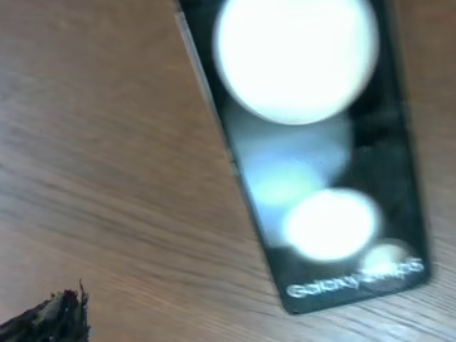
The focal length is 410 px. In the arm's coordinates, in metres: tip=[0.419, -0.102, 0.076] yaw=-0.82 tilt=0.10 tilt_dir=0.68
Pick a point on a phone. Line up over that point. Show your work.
Phone: at (304, 140)
Going straight down, the gripper lands at: (282, 193)
Offset right in the image ≈ 0.008 m
Offset up in the image ≈ 0.023 m
Image right, in the arm's axes = (cos(yaw), sin(yaw)) = (cos(-0.82), sin(-0.82)) = (0.682, -0.731)
Image up, in the arm's axes = (-sin(yaw), cos(yaw)) = (0.731, 0.682)
Move = offset right × image right + offset up × image up = 0.008 × (0.682, -0.731) + 0.023 × (0.731, 0.682) = (0.022, 0.010) m
Target = tip + move = (0.419, -0.102) + (0.022, 0.010) = (0.441, -0.092) m
Distance to move = √(0.022² + 0.010²) = 0.024 m
Lined up to begin with (within 0.02 m)? 0.024 ≥ 0.02, so no
